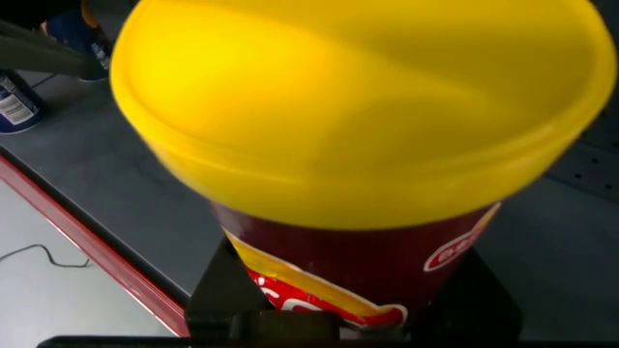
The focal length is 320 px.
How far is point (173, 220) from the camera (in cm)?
30.1
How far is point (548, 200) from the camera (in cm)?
28.4
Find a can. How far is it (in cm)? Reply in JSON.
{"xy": [22, 112], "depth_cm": 39.0}
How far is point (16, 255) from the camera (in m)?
1.250
